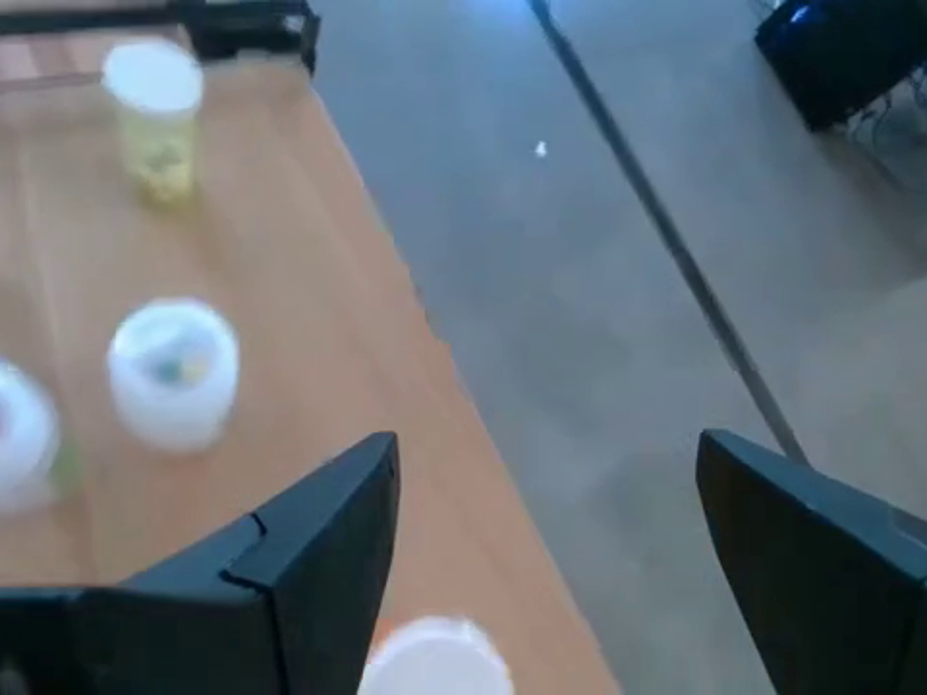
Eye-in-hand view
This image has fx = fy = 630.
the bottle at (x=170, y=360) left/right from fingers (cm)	11 to the left
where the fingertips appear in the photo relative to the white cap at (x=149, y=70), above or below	below
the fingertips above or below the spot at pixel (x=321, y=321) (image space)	below
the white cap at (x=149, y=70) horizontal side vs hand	left
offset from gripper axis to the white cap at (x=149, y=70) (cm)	12 to the left, 7 up
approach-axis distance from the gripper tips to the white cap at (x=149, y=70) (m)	0.11
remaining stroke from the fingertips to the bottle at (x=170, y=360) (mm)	70
